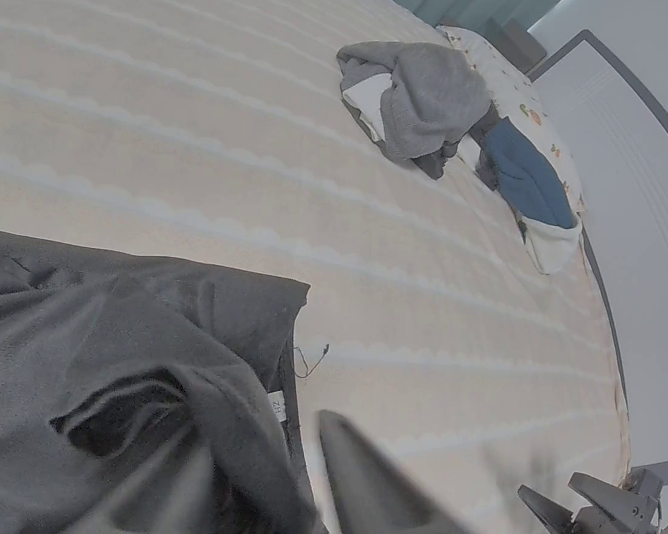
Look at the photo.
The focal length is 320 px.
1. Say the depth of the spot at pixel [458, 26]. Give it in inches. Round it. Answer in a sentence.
The spot at pixel [458, 26] has a depth from the camera of 51 in.
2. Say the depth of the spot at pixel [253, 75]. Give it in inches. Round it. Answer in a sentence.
The spot at pixel [253, 75] has a depth from the camera of 12 in.
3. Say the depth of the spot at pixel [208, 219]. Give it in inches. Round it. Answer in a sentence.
The spot at pixel [208, 219] has a depth from the camera of 8 in.
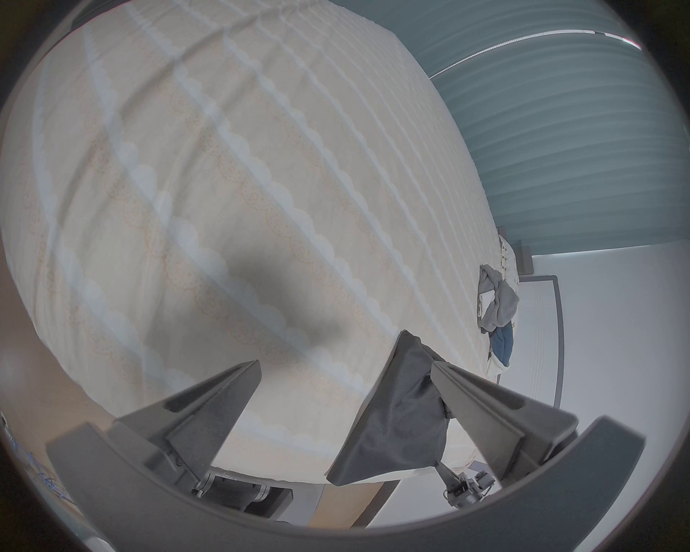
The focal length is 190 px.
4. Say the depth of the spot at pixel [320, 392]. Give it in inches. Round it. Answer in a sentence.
The spot at pixel [320, 392] has a depth from the camera of 6 in.
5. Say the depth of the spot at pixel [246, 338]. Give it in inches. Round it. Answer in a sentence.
The spot at pixel [246, 338] has a depth from the camera of 5 in.
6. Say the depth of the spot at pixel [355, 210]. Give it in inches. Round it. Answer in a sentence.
The spot at pixel [355, 210] has a depth from the camera of 8 in.
